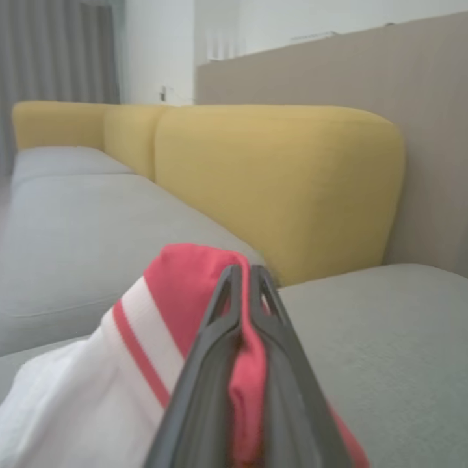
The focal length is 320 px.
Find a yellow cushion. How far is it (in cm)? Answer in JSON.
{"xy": [287, 171], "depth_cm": 72.4}
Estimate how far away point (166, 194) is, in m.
1.193
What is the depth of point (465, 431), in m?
0.294
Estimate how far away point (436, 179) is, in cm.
75.0
